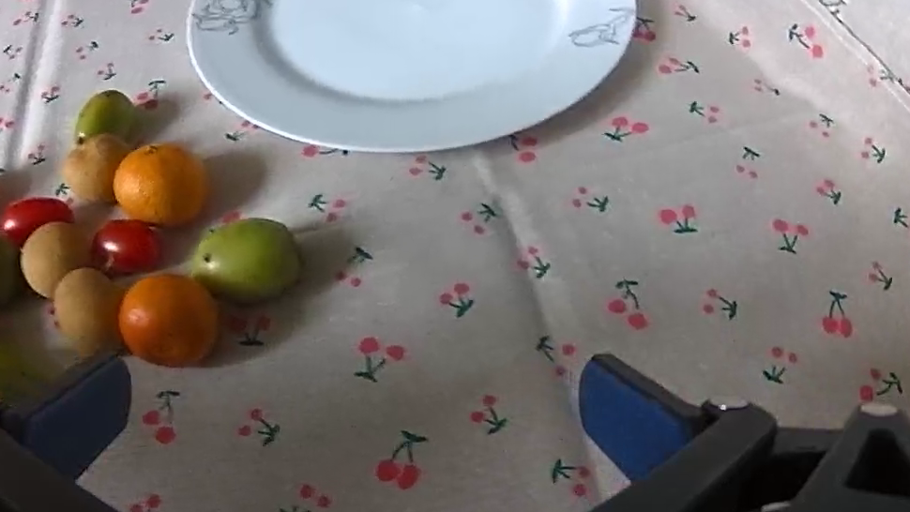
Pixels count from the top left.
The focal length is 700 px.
Prompt: Which side should I shove the small orange at (x=168, y=316) from, left or right, so it slides out of the frame across the more distant side edge?
[A] right
[B] left
Response: [B] left

Prompt: If someone blew on the green fruit at (x=247, y=261) from the side facing away from the middle of the photo, which way would it drift in the image, right or left?
[A] left
[B] right
Response: [B] right

